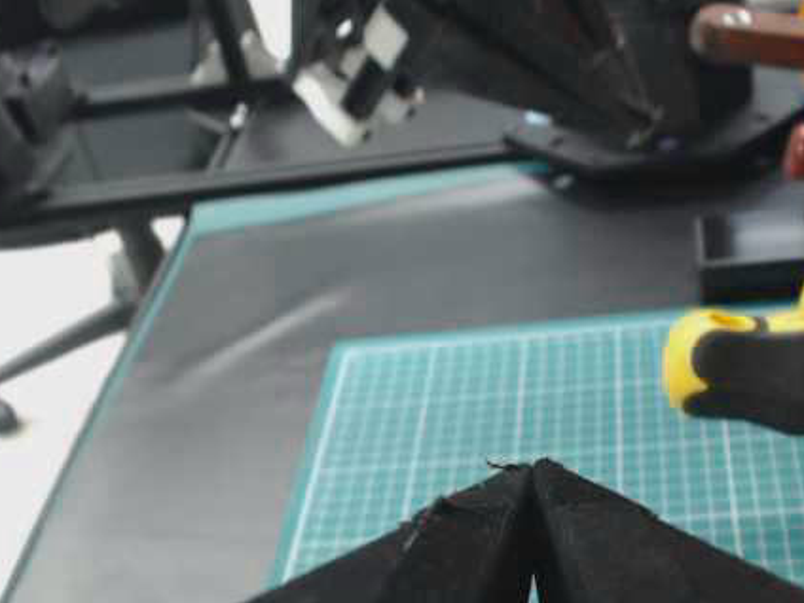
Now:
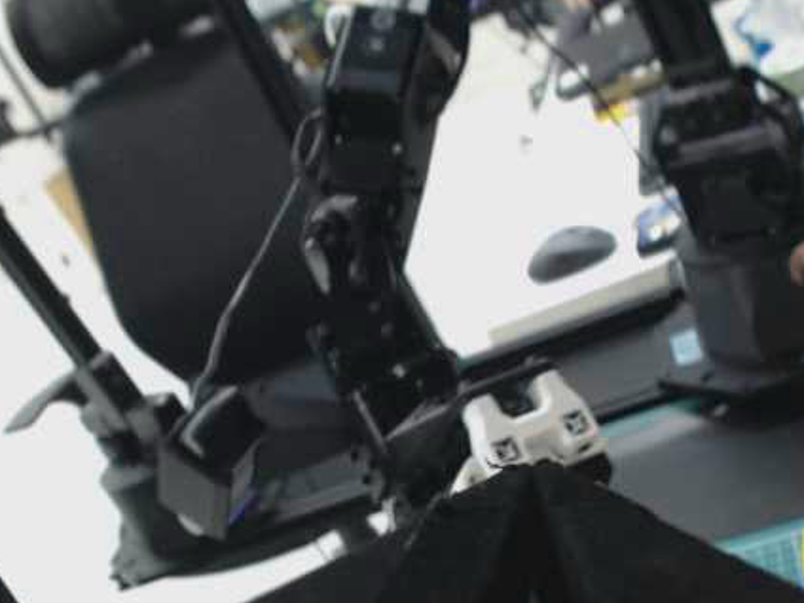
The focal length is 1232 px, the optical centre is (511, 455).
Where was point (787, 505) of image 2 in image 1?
[621, 296]
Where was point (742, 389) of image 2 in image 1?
[591, 163]
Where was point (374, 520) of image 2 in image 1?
[162, 226]
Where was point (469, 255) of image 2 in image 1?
out of view
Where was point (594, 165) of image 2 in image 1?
out of view
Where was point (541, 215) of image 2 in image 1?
out of view
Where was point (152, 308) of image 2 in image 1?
out of view
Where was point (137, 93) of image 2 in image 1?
out of view
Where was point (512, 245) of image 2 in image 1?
out of view
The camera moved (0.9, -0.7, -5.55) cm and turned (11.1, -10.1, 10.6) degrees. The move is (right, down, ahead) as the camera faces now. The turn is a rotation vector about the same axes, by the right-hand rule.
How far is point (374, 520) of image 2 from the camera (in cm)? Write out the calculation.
Match in image 1: (162, 226)
Lens distortion: small
With the camera's turn undone = (162, 226) rotated by (-11.1, 10.1, -10.6) degrees = (377, 515)
Disparity in y = 515 - 520 = -5 px, too small to triangulate
Depth ≈ 92.7 cm
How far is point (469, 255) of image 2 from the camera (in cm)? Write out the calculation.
Match in image 1: out of view, so can't triangulate
Depth ≈ 131.4 cm
